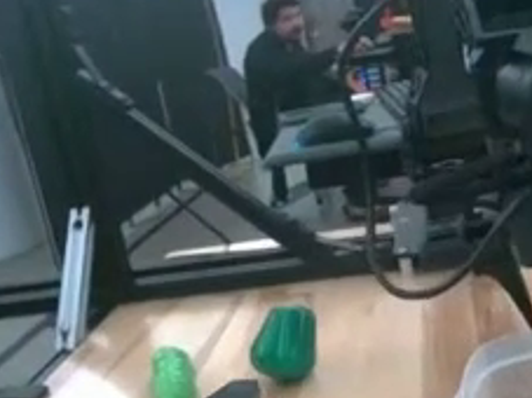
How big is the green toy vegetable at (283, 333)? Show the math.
Real size ≈ 5.3 cm
Endpoints: (283, 307), (283, 380)
Size in the image = 380 − 307 = 73 px
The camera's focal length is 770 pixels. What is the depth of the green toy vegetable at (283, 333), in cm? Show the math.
Distance = focal length × real size ÷ size in the image = 770 × 5.3 ÷ 73 = 55.9 cm
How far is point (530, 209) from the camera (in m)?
0.461
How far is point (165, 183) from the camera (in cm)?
80.1
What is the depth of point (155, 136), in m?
0.737
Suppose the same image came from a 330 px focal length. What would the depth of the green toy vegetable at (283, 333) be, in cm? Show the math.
Distance = focal length × real size ÷ size in the image = 330 × 5.3 ÷ 73 = 24.0 cm
